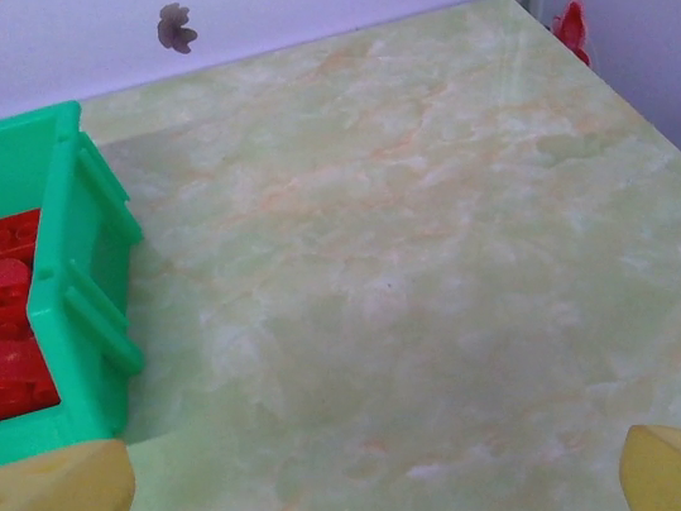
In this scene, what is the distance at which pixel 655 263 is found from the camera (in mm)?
239

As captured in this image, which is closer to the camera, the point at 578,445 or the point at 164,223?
the point at 578,445

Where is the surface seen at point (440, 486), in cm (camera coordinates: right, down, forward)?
(4.0, 9.2, 19.2)

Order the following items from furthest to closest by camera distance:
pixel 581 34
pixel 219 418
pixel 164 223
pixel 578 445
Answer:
pixel 581 34 > pixel 164 223 > pixel 219 418 > pixel 578 445

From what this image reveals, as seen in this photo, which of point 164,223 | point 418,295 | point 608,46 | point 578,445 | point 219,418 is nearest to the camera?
point 578,445

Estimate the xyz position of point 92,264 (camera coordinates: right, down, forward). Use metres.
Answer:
(-0.116, 0.005, 0.235)

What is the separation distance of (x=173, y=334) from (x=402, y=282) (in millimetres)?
122

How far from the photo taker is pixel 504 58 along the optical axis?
371 millimetres

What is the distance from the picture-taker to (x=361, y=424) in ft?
0.70

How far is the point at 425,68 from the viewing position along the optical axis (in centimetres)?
37.8

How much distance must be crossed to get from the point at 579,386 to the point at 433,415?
6.5 centimetres

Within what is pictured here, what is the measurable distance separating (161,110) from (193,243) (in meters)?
0.15

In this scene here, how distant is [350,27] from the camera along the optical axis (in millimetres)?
467

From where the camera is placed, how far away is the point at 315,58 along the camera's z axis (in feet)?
1.34

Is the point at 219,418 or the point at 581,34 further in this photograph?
the point at 581,34

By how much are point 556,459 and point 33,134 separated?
29.7 cm

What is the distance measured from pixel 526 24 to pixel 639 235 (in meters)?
0.23

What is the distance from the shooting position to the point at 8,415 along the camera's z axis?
0.700 ft

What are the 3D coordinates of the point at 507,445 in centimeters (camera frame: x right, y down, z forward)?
(6.9, 7.8, 19.7)

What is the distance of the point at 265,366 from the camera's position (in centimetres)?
23.8

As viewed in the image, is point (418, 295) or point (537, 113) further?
point (537, 113)

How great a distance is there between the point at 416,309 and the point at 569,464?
96 millimetres

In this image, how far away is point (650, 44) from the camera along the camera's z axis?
337 mm
